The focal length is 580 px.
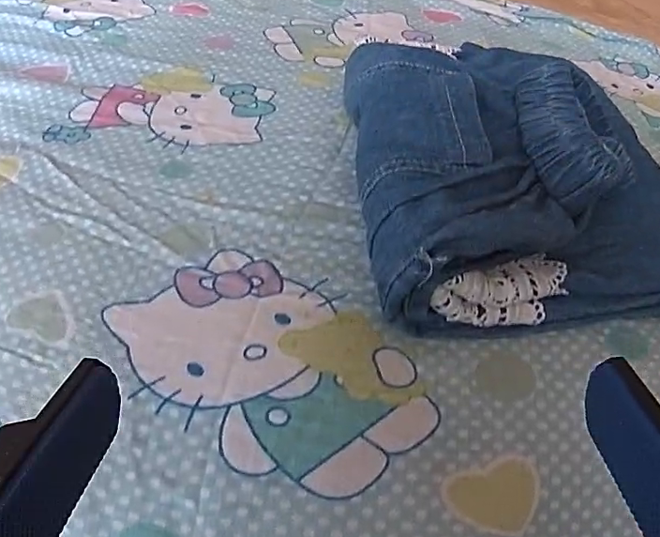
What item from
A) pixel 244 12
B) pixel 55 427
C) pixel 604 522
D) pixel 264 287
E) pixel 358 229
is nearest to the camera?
pixel 55 427

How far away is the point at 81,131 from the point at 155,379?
0.571 ft

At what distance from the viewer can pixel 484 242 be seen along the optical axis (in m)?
0.209

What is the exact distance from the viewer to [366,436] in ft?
0.682

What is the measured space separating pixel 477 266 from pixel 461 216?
0.082ft

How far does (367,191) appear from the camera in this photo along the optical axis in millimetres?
250

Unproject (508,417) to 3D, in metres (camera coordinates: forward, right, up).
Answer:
(0.217, 0.070, -0.060)

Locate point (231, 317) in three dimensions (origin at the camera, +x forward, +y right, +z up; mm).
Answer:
(237, -41, -21)

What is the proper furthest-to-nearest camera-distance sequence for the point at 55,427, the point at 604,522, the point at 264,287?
the point at 264,287
the point at 604,522
the point at 55,427

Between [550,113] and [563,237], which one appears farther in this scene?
[550,113]

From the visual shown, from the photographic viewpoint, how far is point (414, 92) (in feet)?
0.890

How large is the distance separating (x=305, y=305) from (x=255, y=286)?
2.4 centimetres

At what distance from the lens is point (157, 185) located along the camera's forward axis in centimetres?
28.7

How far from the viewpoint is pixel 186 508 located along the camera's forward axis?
18.5cm

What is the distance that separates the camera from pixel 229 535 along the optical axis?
0.598ft

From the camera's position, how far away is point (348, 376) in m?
0.223

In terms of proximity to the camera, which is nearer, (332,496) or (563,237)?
(332,496)

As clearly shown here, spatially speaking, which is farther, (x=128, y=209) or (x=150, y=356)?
(x=128, y=209)

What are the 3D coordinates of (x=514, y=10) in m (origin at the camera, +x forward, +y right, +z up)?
(0.490, 0.175, 0.242)

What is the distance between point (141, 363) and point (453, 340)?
129 mm

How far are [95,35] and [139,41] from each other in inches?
1.51

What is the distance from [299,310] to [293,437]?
0.058 meters

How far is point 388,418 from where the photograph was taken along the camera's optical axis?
0.214m
